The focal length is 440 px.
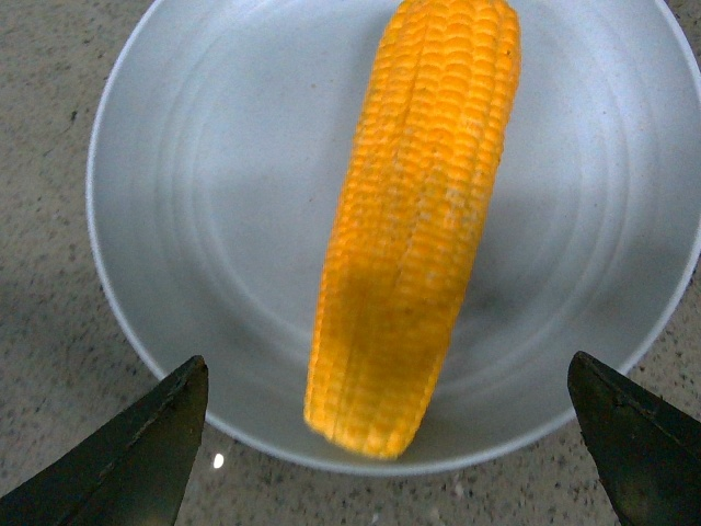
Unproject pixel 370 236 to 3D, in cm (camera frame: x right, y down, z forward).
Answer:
(0.6, -0.9, 12.9)

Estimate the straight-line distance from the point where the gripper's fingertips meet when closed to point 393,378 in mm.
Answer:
26

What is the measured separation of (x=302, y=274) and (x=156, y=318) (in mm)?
57

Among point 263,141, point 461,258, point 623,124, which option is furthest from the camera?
point 263,141

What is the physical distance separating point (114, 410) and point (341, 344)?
0.115 m

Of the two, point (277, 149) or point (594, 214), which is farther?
point (277, 149)

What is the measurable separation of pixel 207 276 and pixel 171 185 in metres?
0.042

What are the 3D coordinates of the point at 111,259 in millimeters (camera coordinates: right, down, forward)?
(-90, -3, 162)

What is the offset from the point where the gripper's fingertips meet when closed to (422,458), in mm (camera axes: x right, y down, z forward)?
(15, 38, 38)

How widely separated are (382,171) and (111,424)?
95mm

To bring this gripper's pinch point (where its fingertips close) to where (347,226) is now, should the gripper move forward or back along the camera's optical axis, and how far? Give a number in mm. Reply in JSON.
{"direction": "forward", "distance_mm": 35}

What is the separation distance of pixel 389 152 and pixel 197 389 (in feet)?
0.277

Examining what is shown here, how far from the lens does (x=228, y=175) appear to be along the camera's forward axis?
183 mm

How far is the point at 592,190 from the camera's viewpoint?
0.159 meters

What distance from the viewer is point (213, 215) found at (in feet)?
0.593

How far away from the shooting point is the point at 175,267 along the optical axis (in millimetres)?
174

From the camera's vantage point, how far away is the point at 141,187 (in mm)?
175

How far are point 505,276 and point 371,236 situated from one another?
0.061 metres

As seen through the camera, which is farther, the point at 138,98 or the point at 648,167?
the point at 138,98

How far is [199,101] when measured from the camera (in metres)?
0.185

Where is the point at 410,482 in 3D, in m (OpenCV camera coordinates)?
(0.022, 0.079, 0.160)

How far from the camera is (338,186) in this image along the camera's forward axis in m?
0.176

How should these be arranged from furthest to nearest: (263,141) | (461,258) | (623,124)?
(263,141) → (623,124) → (461,258)

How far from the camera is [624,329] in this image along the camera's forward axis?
138mm

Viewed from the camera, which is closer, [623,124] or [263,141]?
[623,124]

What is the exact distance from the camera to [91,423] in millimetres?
181

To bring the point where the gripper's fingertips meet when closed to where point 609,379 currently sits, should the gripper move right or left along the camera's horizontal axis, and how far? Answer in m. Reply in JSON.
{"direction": "right", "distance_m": 0.045}
